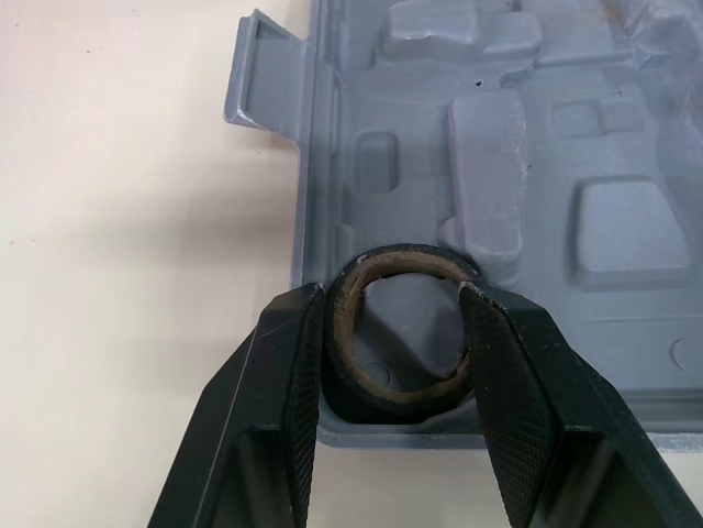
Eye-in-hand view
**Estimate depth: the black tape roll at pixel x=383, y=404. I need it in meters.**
0.093 m

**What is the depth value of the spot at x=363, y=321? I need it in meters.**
0.108 m

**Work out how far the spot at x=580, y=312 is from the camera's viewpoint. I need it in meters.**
0.105 m

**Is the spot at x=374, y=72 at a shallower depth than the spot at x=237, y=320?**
no

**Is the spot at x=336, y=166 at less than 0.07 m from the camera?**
no

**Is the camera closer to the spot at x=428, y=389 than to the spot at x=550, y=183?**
yes

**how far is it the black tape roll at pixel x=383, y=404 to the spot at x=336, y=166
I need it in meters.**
0.067 m

